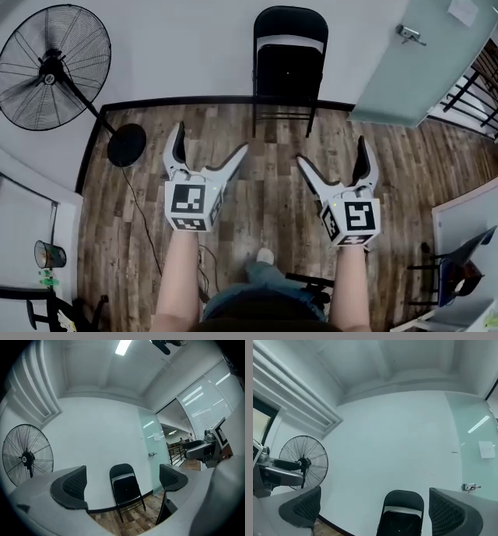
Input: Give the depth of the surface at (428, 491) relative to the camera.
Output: 0.77 metres.
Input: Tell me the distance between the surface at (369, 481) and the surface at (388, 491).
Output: It comes to 0.29 metres.
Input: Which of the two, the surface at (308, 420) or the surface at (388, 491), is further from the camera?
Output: It would be the surface at (308, 420).
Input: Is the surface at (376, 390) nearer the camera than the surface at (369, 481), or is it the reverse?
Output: The surface at (369, 481), it seems.
